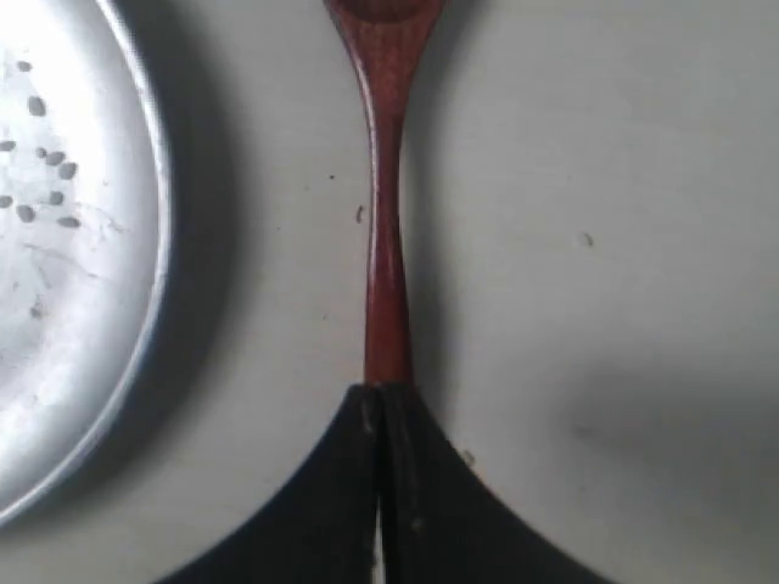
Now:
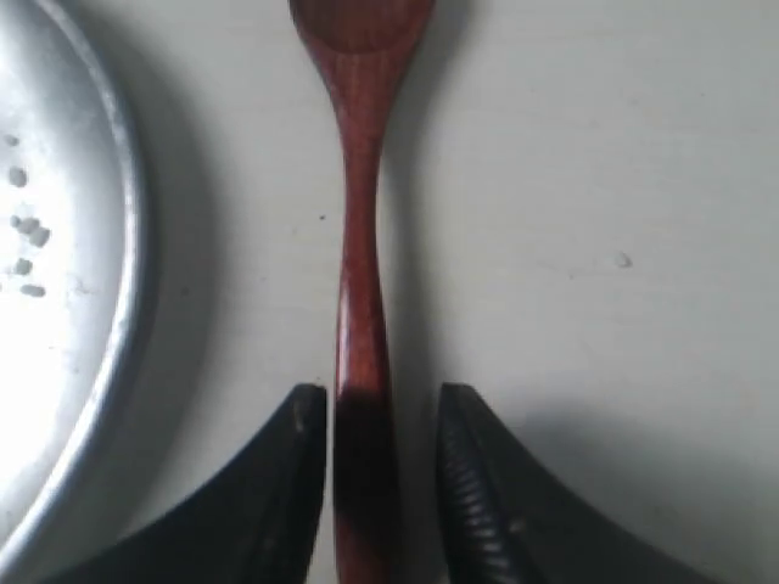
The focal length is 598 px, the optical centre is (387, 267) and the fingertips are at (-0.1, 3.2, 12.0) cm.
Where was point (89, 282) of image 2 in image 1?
[121, 222]
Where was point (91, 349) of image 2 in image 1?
[131, 284]
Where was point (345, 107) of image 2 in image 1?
[369, 84]
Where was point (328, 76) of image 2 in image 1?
[353, 48]
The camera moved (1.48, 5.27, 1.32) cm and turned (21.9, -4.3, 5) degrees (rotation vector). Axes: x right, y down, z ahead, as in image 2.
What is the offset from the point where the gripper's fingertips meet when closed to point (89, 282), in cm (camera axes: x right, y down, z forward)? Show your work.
Same point in image 1: (121, 222)
Lens distortion: small
With the camera's turn undone = (121, 222) rotated by (-21.9, 4.3, -5) degrees = (168, 477)
Disparity in y = 477 − 282 = 195 px
Pixels from centre = 477 − 267 = 210 px
Depth = (focal length × move down − pixels from centre × move ahead) / disparity = (598 × 5.27 − 210 × 1.32) / 195 = (3151.46 − 277.2) / 195 = 2874.26 / 195 = 14.7 cm
Right of the camera = (x − centre x) × depth / focal length = (89 − 387) × 14.7 / 598 = -7.3 cm
Down from the camera = (y − centre y) × depth / focal length = (282 − 267) × 14.7 / 598 = 0.4 cm
Offset = (right, down, depth) − fingertips = (-7.3, 0.4, 14.7) − (-0.1, 3.2, 12.0) = (-7.2, -2.8, 2.7) cm
Between the fingers? no
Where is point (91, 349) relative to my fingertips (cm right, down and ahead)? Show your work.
Same point in image 1: (131, 284)
Lens distortion: small
With the camera's turn undone = (131, 284) rotated by (-21.9, 4.3, -5) degrees = (174, 546)
Disparity in y = 546 − 349 = 197 px
Pixels from centre = 546 − 267 = 279 px
Depth = (focal length × move down − pixels from centre × move ahead) / disparity = (598 × 5.27 − 279 × 1.32) / 197 = (3151.46 − 368.28) / 197 = 2783.18 / 197 = 14.1 cm
Right of the camera = (x − centre x) × depth / focal length = (91 − 387) × 14.1 / 598 = -7.0 cm
Down from the camera = (y − centre y) × depth / focal length = (349 − 267) × 14.1 / 598 = 1.9 cm
Offset = (right, down, depth) − fingertips = (-7.0, 1.9, 14.1) − (-0.1, 3.2, 12.0) = (-6.9, -1.3, 2.1) cm
Between the fingers? no
